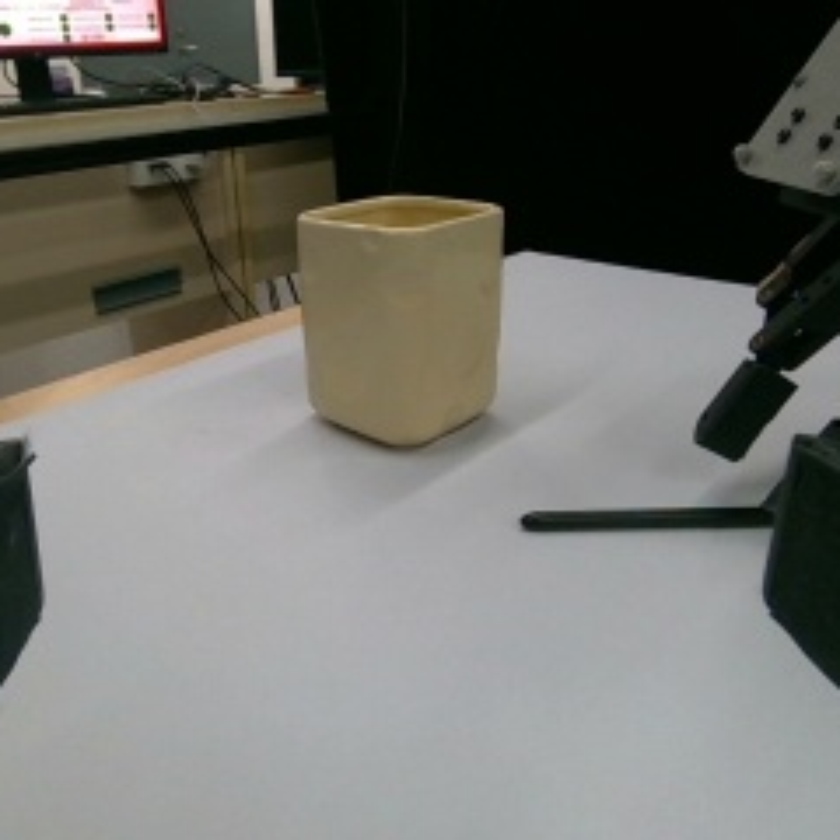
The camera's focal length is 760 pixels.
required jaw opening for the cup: 9.7 cm.
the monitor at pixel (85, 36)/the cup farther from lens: The monitor.
